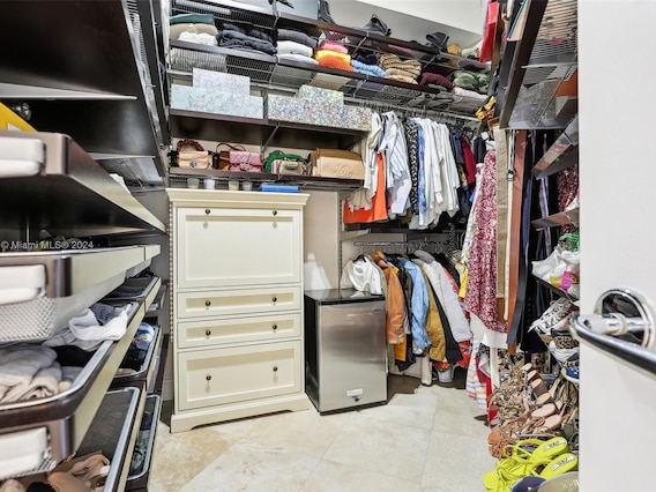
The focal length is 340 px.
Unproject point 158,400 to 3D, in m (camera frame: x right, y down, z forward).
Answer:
(-0.72, 0.65, 1.41)

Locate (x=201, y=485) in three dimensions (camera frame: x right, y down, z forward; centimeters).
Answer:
(-55, 104, 145)

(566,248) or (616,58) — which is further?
(566,248)

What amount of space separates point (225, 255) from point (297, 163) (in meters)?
0.78

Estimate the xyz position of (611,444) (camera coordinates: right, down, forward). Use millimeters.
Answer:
(298, 209, 369)

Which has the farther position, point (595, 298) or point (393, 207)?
point (393, 207)

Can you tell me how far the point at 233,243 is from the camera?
2022 mm

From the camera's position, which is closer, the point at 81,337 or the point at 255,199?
the point at 81,337

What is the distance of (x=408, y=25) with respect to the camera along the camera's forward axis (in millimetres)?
2756

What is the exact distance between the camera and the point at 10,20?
55cm

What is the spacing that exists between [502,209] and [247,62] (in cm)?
170

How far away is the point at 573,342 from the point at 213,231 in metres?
1.74

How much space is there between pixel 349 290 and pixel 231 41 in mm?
1797

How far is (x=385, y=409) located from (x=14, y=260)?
2.19m

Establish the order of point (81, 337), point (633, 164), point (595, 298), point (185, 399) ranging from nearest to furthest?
point (633, 164) → point (595, 298) → point (81, 337) → point (185, 399)

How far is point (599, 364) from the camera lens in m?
0.39

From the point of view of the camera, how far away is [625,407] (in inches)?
13.6

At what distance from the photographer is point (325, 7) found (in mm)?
2319

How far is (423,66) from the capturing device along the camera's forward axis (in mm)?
2595

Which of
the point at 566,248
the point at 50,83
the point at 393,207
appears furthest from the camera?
the point at 393,207

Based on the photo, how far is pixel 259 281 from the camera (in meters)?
2.06

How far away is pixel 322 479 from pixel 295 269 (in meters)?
1.12

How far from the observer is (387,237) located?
9.72 ft
